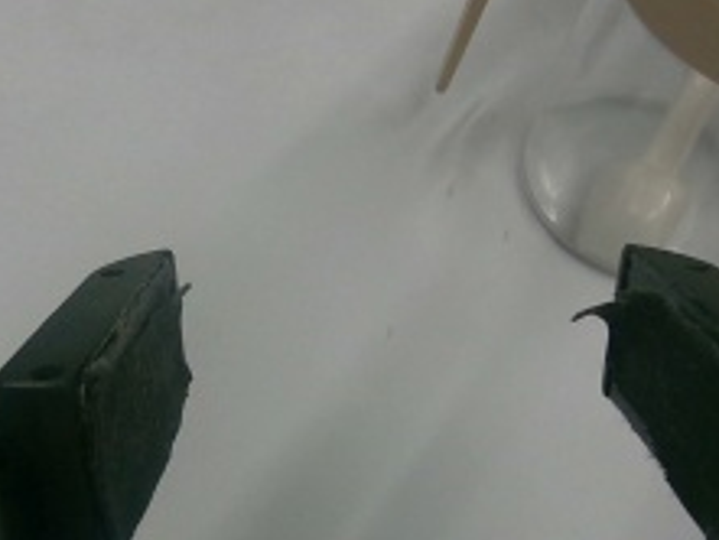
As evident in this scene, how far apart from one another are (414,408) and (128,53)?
15.2 centimetres

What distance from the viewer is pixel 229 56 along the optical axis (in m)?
0.24

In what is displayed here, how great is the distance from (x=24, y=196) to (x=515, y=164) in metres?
0.15

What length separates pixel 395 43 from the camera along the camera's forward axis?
0.844ft

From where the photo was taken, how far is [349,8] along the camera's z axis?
0.26 meters

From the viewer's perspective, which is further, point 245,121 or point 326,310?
point 245,121

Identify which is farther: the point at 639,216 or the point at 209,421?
the point at 639,216

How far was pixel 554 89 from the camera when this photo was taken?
0.26m

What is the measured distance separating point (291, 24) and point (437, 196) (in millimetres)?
86

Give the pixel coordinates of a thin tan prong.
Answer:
(479, 8)

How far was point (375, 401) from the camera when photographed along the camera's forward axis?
0.625ft

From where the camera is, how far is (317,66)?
0.25 metres

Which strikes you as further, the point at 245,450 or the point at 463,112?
the point at 463,112

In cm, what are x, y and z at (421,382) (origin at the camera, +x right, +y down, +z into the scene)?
(1.7, 3.1, 19.5)

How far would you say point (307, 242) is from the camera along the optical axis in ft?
0.70

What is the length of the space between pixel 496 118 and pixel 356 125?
4.9 cm

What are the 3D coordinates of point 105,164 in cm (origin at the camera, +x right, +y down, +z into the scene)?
(-7.8, -3.2, 21.7)

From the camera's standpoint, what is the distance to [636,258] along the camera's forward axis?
10.0 cm
